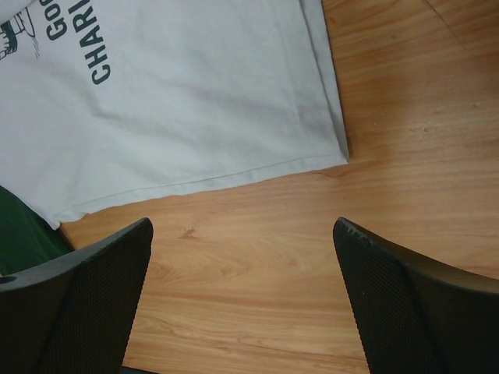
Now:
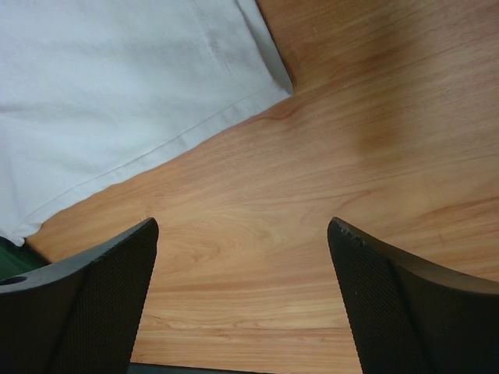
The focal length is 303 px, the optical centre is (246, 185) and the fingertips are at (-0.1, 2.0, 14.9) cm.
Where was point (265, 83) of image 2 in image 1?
[333, 150]
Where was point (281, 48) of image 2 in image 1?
[348, 130]
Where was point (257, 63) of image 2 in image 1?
[331, 135]
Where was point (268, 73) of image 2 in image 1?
[338, 144]
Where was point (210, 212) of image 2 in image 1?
[251, 235]
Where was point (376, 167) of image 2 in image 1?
[396, 227]
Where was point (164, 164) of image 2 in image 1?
[227, 188]
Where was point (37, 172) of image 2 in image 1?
[106, 170]
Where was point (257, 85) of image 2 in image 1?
[326, 150]
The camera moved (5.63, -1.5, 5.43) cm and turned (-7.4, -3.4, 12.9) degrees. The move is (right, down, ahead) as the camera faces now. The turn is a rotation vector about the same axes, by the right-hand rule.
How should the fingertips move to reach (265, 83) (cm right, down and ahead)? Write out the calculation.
Same point in image 1: (333, 150)
Lens distortion: small
With the camera's turn undone = (333, 150) rotated by (7.4, 3.4, -12.9) degrees = (340, 87)
Parallax in x = 340 - 265 = 75 px
Pixels from centre = 340 - 246 = 94 px
Depth = (focal length × move right - pixels from centre × move ahead) / parallax = (303 × 5.63 - 94 × 5.43) / 75 = (1705.89 - 510.42) / 75 = 1195.47 / 75 = 15.9 cm
Right of the camera = (x - centre x) × depth / focal length = (265 - 246) × 15.9 / 303 = 1.0 cm
Down from the camera = (y - centre y) × depth / focal length = (83 - 185) × 15.9 / 303 = -5.4 cm
Offset = (right, down, depth) - fingertips = (1.0, -5.4, 15.9) - (-0.1, 2.0, 14.9) = (1.1, -7.4, 1.0) cm
Would the fingertips close on that exact spot? no
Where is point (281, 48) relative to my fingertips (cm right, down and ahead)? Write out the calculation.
Same point in image 1: (348, 130)
Lens distortion: small
With the camera's turn undone = (348, 130) rotated by (7.4, 3.4, -12.9) degrees = (352, 62)
Parallax in x = 352 - 281 = 71 px
Pixels from centre = 352 - 246 = 106 px
Depth = (focal length × move right - pixels from centre × move ahead) / parallax = (303 × 5.63 - 106 × 5.43) / 71 = (1705.89 - 575.58) / 71 = 1130.31 / 71 = 15.9 cm
Right of the camera = (x - centre x) × depth / focal length = (281 - 246) × 15.9 / 303 = 1.8 cm
Down from the camera = (y - centre y) × depth / focal length = (48 - 185) × 15.9 / 303 = -7.2 cm
Offset = (right, down, depth) - fingertips = (1.8, -7.2, 15.9) - (-0.1, 2.0, 14.9) = (1.9, -9.2, 1.0) cm
Would the fingertips close on that exact spot? no
